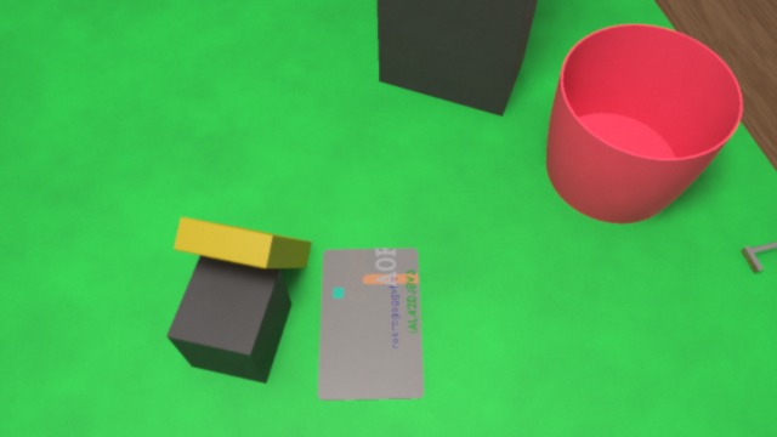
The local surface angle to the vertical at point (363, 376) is 90 degrees.
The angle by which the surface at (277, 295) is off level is 89 degrees.
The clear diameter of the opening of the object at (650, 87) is 0.09 m.
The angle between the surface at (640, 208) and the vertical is 7 degrees.
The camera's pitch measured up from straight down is 30 degrees.
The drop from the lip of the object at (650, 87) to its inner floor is 0.07 m.
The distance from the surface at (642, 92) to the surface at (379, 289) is 0.20 m.
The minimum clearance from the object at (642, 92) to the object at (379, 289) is 0.09 m.
